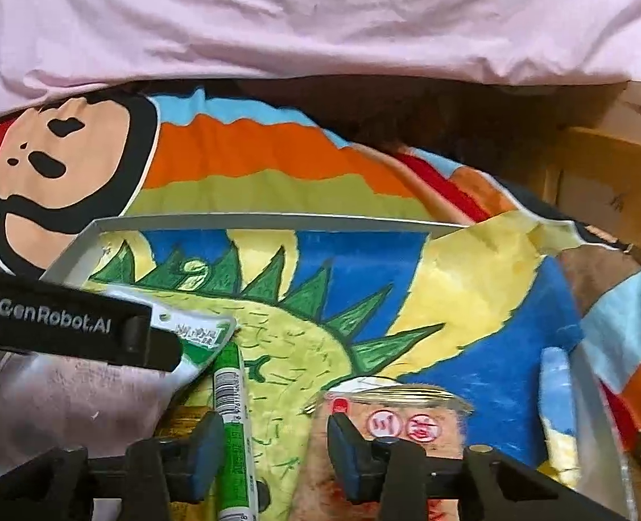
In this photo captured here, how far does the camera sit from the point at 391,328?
0.26 m

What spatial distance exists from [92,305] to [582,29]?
1.647 feet

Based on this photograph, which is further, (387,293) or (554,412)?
(387,293)

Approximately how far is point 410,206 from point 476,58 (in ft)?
0.64

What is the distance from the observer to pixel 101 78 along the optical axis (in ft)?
1.43

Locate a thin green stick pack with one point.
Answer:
(235, 440)

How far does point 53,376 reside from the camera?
0.20 m

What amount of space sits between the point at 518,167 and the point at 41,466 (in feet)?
1.99

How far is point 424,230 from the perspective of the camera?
306 mm

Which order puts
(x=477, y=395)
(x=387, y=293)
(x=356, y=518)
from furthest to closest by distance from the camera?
(x=387, y=293)
(x=477, y=395)
(x=356, y=518)

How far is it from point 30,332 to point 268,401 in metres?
0.15

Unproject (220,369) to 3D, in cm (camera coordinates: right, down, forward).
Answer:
(-5.3, 5.7, 21.6)

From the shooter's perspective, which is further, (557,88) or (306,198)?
(557,88)

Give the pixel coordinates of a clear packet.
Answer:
[443,445]

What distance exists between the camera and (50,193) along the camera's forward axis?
13.57 inches

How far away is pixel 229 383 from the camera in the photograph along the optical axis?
207 mm

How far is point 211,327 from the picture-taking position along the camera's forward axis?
241mm

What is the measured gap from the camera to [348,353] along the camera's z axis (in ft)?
0.81

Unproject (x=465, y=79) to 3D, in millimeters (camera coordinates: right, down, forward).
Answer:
(159, -199, 414)
